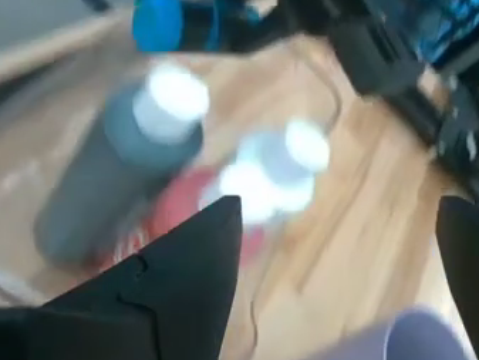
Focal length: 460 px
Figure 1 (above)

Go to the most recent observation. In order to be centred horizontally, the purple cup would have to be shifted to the left.
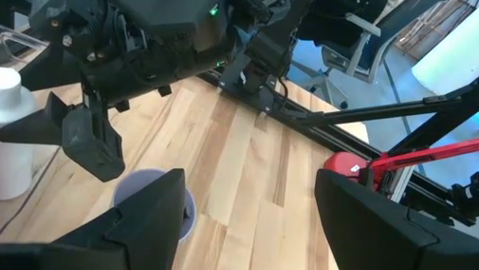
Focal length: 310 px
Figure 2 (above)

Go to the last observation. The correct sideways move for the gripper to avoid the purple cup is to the right.
